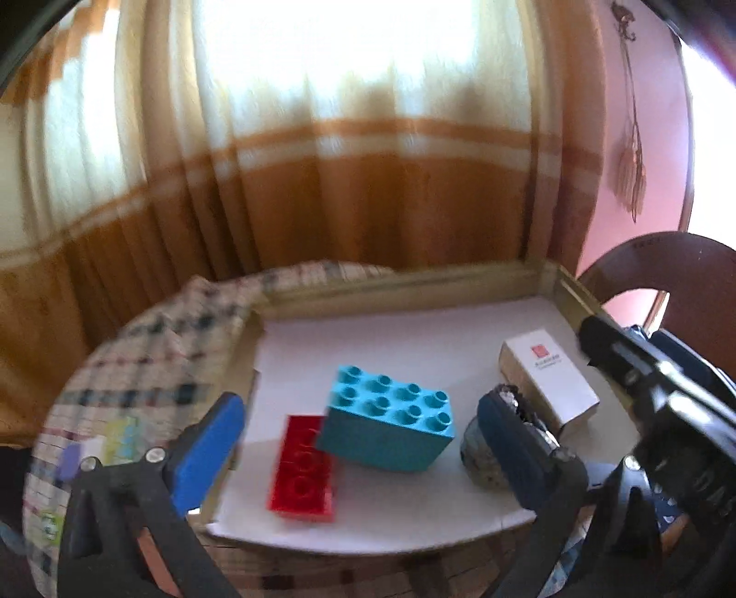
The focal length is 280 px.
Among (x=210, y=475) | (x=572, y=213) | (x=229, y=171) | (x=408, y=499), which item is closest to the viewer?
(x=210, y=475)

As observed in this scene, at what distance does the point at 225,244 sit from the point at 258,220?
139 mm

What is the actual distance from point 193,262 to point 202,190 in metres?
0.175

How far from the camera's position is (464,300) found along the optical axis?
25.0 centimetres

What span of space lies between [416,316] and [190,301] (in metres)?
0.270

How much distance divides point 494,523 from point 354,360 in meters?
0.158

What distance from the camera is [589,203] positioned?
11.65 inches

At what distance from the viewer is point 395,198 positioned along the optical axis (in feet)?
1.467

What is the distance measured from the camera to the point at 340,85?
337mm

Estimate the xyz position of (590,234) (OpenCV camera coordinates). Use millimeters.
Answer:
(368, -128, 322)

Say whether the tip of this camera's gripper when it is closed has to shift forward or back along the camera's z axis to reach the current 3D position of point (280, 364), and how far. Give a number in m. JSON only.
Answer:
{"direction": "forward", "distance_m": 0.095}

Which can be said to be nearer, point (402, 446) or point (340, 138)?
point (402, 446)

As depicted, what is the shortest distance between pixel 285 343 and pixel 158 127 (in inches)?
21.96

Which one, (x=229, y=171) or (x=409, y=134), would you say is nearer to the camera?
(x=409, y=134)

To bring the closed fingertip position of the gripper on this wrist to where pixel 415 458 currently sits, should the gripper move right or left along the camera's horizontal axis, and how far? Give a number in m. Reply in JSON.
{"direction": "right", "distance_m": 0.029}

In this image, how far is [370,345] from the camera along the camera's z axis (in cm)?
23.2

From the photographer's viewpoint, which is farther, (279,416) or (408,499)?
(279,416)

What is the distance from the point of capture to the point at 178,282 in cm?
63.6

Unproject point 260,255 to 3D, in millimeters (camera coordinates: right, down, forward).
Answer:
(-203, -121, 542)

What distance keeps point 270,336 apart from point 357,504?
0.163 metres

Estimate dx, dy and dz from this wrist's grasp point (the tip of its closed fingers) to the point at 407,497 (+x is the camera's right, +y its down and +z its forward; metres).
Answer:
(0.027, 0.067, 0.002)

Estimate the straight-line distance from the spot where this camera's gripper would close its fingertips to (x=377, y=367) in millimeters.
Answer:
85

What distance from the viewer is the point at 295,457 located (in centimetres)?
13.9

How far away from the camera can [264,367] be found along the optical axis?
0.225 meters

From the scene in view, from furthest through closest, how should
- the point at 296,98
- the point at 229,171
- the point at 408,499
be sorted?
the point at 229,171
the point at 296,98
the point at 408,499

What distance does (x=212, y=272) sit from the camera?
618mm

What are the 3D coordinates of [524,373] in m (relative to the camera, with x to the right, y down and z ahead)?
(0.107, 0.038, 0.158)
